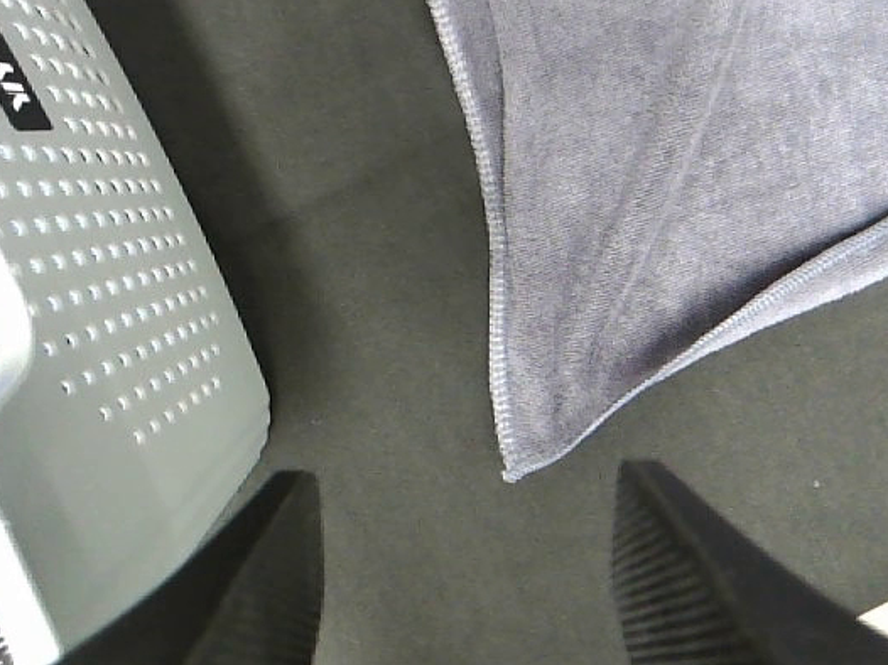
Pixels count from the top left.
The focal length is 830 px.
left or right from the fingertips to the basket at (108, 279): left
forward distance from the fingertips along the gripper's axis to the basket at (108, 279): 12.9 cm
